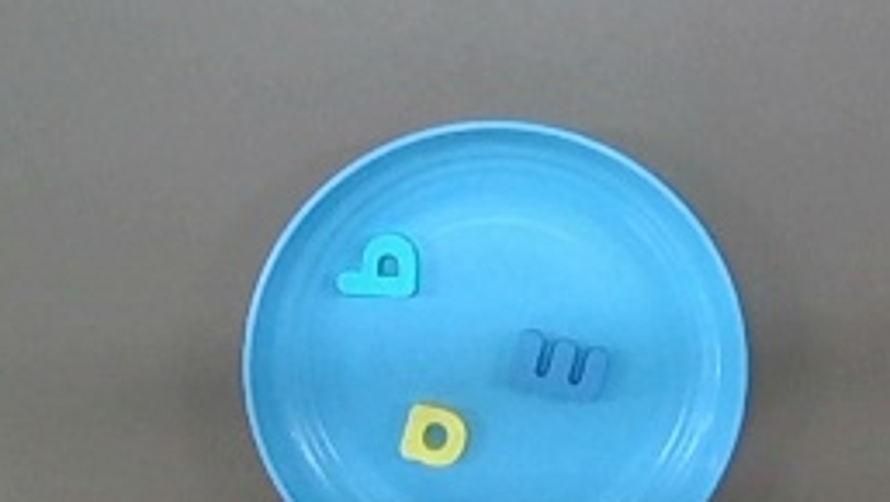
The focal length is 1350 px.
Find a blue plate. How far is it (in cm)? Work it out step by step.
Pixel: (500, 344)
Opposite edges: (244, 366), (746, 366)
Apparent size = 746 − 244 = 502 px
Physical size ≈ 19.7 cm
Depth = focal length × physical size ÷ apparent size = 1350 × 19.7 ÷ 502 = 53.0 cm
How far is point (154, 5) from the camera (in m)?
0.528
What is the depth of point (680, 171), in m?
0.543
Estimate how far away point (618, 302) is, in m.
0.544
